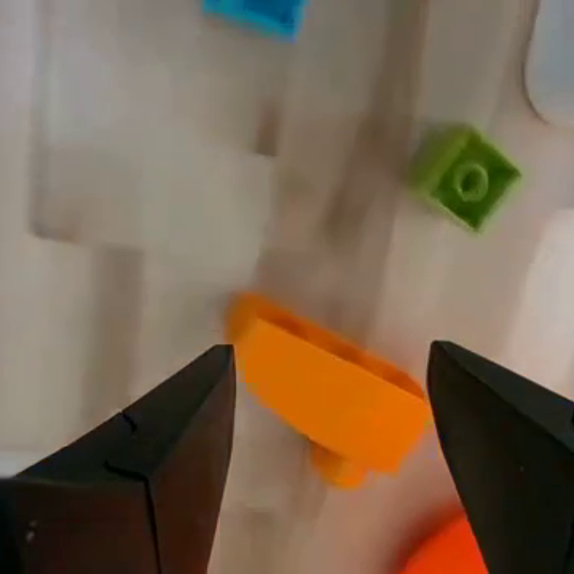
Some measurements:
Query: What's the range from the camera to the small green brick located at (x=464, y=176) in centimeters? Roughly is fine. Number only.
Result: 20
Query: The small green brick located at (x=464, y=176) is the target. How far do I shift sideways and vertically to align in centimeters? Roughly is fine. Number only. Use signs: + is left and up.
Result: [-6, 2]
